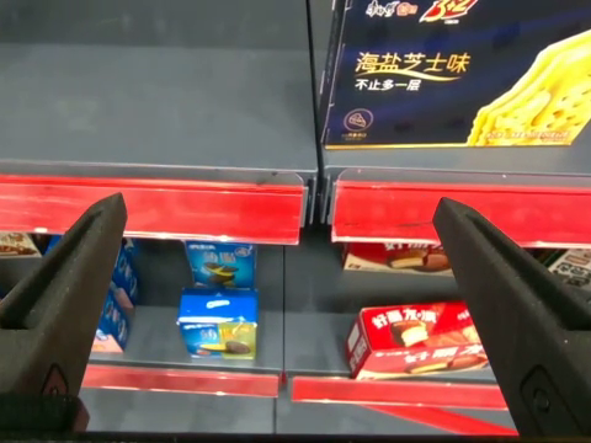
Q: Quick one: depth of point (340, 53)? Report lengths in m. Answer in JSON.
A: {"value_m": 0.206}
Q: What's the range from the camera to point (450, 105)? Report lengths in m. Answer in JSON.
A: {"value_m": 0.237}
Q: What's the depth to point (384, 76)? Report lengths in m. Answer in JSON.
A: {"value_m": 0.219}
Q: Work out how far point (79, 165) is from point (340, 53). Report lengths in m. Answer in JSON.
A: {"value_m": 0.163}
Q: how far away is point (384, 76) from point (450, 105)
Report lengths in m. Answer in JSON.
A: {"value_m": 0.045}
